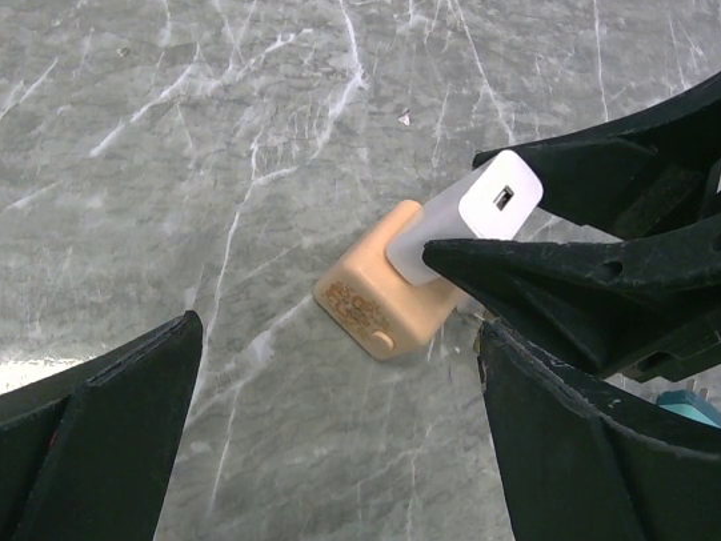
Operator: How far does the camera sit from the point at x=251, y=129?
Robot: 306 mm
Operator: Distance from the point at x=487, y=248 to the point at x=61, y=201?
Robot: 203 mm
Operator: Need depth of the point at x=61, y=201 from the camera.
Robot: 252 mm
